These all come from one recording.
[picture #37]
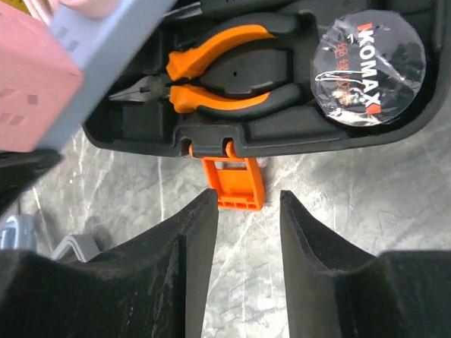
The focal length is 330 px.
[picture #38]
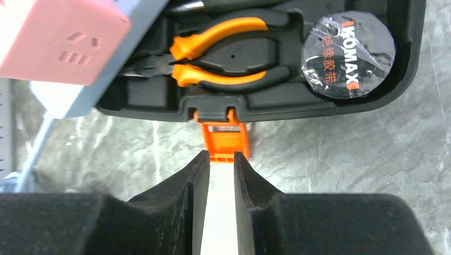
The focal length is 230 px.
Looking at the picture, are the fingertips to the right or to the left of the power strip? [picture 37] right
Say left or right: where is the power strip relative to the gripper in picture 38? left
